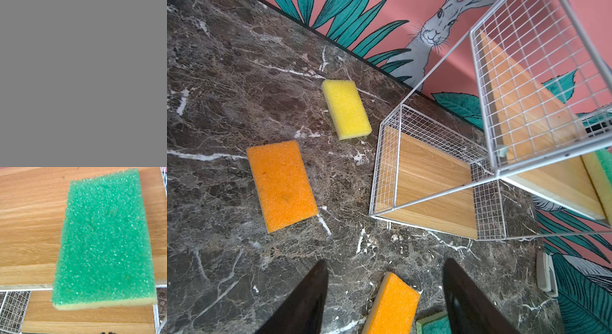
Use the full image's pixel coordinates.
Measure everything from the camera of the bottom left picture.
Before I pick it up, is the overhanging green sponge at (104, 240) wider than 4.5 centimetres?

Yes.

depth from camera for the overhanging green sponge at (104, 240)

12.2 centimetres.

